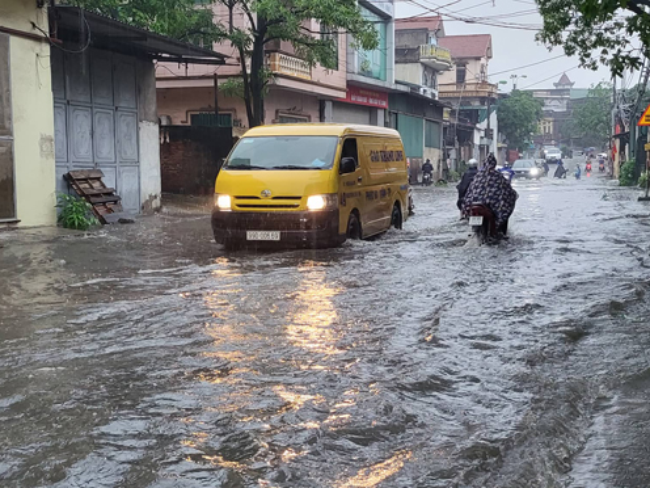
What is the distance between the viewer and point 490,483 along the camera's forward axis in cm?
370

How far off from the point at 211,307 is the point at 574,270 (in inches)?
199

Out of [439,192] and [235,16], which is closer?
[235,16]

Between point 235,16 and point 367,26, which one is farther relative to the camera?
point 235,16

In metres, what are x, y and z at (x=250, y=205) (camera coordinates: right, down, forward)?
(-1.07, -0.56, 11.78)

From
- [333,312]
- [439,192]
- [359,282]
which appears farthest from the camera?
[439,192]

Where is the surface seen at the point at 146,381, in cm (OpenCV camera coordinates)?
(-118, 90, 538)

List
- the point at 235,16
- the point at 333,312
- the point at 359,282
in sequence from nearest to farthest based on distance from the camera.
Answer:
the point at 333,312
the point at 359,282
the point at 235,16

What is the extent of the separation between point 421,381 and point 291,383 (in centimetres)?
86

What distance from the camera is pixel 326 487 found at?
3.64 metres

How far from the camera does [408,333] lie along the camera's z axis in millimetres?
6812

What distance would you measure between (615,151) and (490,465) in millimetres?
58395

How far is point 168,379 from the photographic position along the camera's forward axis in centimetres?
541

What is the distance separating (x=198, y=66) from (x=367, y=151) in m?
14.2

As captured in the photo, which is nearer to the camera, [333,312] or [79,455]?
[79,455]

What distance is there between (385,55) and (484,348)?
3385 cm

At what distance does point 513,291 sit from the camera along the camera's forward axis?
8.86m

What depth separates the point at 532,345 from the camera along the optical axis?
6.36 metres

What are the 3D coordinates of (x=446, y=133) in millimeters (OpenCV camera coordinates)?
(8033, -7337, 53324)

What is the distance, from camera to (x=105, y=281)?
974 cm

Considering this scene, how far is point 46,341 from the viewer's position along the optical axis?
258 inches

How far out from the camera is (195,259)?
11.8m

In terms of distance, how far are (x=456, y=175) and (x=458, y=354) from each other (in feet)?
148
